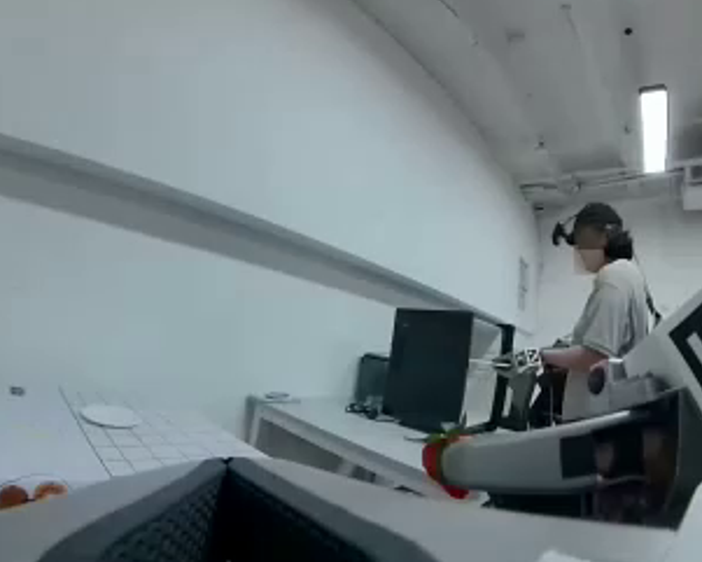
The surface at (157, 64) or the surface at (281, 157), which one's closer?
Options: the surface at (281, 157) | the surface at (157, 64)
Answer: the surface at (157, 64)
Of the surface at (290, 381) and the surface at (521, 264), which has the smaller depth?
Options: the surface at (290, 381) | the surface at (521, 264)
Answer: the surface at (290, 381)
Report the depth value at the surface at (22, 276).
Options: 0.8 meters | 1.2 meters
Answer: 0.8 meters
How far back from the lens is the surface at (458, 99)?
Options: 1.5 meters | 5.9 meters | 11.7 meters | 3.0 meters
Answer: 3.0 meters
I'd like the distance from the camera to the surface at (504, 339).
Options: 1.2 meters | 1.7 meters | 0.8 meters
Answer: 1.7 meters
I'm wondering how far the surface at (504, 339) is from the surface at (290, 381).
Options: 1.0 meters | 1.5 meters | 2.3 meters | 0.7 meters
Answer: 1.0 meters
